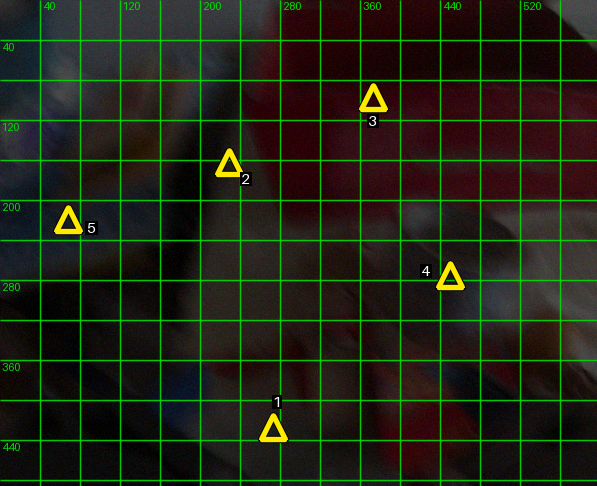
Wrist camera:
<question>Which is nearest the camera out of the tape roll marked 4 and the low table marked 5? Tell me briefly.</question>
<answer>The tape roll, I think.</answer>
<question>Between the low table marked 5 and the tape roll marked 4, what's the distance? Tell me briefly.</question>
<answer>~452 millimeters</answer>
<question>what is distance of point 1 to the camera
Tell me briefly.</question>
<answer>It's about 235 millimeters away.</answer>
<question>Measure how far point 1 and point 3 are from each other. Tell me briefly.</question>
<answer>Just about 224 millimeters.</answer>
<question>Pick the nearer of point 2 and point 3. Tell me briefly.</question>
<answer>Closer: point 3</answer>
